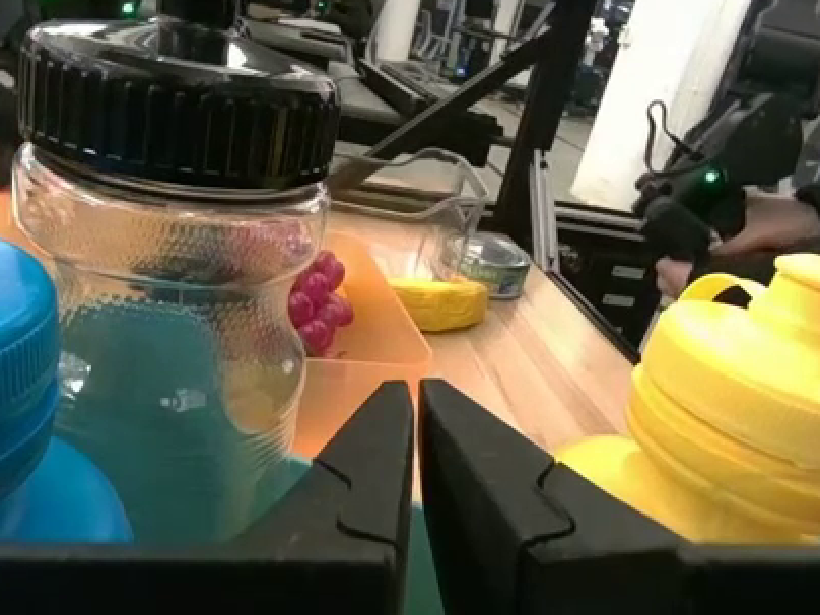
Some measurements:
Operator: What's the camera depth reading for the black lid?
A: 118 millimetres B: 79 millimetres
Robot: A
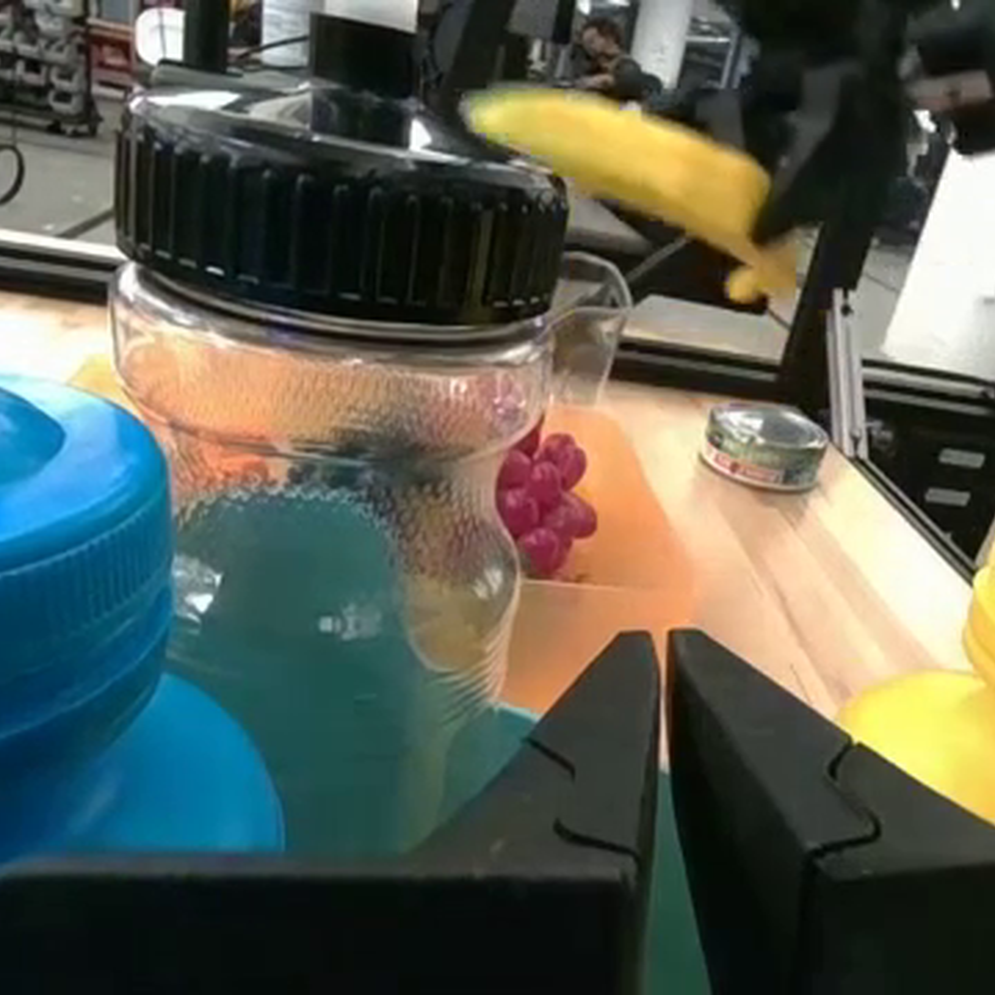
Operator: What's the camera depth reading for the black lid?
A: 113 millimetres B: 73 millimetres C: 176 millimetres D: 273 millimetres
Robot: A
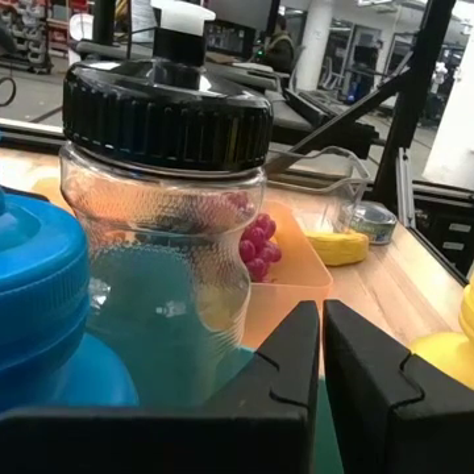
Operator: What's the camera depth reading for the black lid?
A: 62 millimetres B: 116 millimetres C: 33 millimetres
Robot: B
